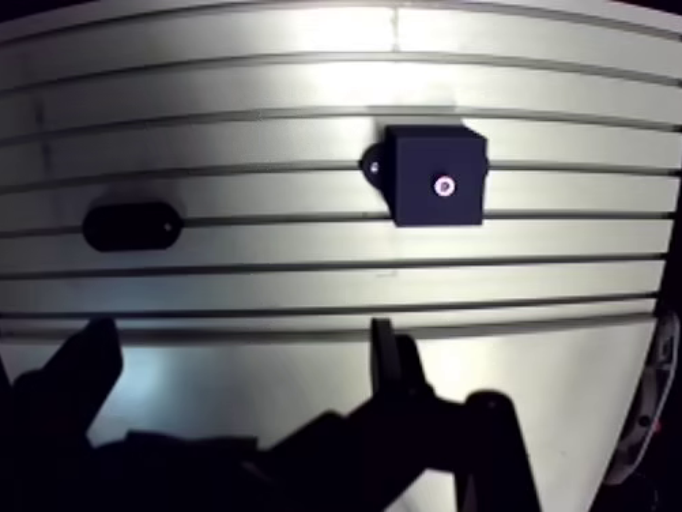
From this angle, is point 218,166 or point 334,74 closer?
point 334,74

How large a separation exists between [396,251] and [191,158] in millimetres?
216

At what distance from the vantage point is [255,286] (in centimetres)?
52.0

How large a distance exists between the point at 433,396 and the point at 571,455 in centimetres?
62.2

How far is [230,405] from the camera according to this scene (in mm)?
562

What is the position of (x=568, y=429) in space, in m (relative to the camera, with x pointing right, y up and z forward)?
(0.294, -0.222, 0.601)

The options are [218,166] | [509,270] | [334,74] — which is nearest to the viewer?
[334,74]

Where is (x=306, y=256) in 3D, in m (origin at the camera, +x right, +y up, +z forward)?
(-0.033, -0.001, 0.509)

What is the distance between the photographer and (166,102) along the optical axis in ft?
1.456

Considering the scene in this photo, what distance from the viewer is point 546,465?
622 mm

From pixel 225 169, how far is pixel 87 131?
144 mm

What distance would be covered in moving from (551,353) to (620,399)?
0.476 ft

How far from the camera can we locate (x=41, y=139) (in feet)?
1.476

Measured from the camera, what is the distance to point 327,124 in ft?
1.511

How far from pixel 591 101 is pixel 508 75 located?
9.4 cm

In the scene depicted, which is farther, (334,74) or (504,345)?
(504,345)

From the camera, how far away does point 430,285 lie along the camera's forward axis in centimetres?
52.7

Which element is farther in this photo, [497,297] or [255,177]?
[497,297]

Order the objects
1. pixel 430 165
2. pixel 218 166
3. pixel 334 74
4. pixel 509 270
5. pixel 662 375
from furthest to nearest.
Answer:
pixel 662 375
pixel 509 270
pixel 218 166
pixel 334 74
pixel 430 165

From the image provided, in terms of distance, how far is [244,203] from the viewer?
486mm

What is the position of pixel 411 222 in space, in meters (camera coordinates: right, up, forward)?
(0.058, 0.027, 0.425)

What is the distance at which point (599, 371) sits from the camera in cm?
56.9

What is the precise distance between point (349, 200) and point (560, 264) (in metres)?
0.238
